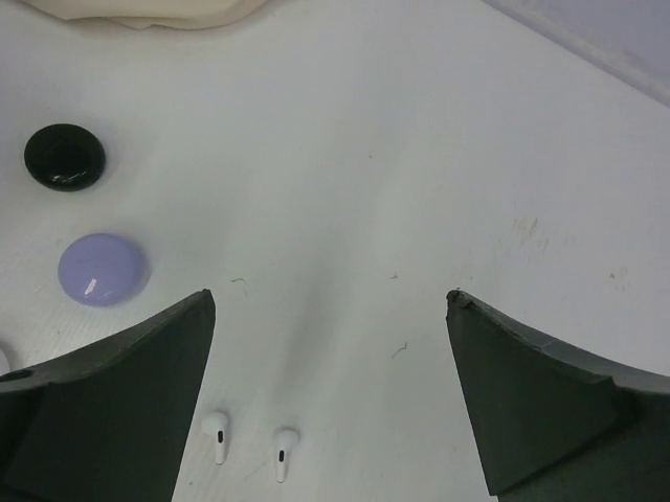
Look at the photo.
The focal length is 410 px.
### Taking the purple disc at (x=101, y=267) as the starting point, is the black disc at (x=64, y=156) up or down in the frame?
Up.

### gripper needs to line up with the black disc at (x=64, y=156) — move left or right?
Left.

### Which horizontal side of the robot's hand does the purple disc at (x=101, y=267) occupy in the photo?
Left.

